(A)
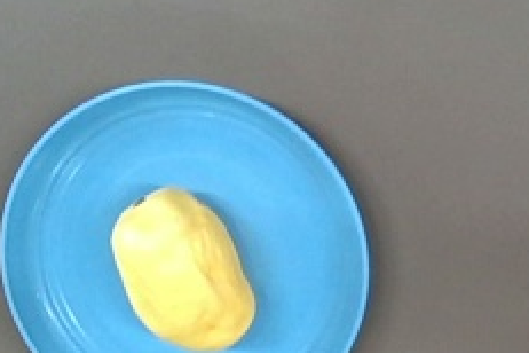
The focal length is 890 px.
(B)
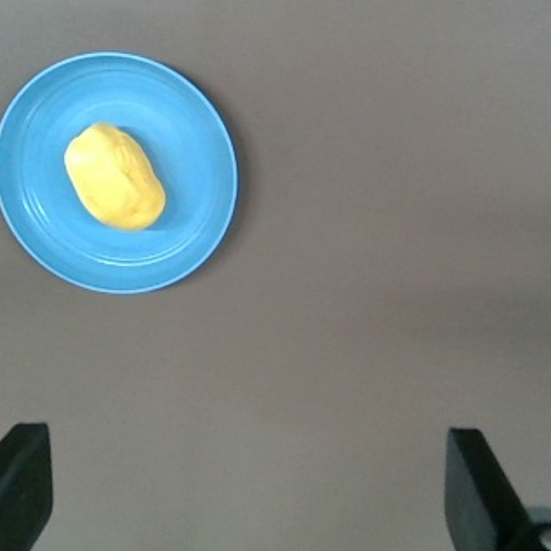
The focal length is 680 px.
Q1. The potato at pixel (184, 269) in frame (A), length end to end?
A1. about 8.6 cm

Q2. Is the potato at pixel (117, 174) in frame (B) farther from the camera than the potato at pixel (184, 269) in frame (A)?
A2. yes

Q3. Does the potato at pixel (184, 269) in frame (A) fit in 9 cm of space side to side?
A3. yes

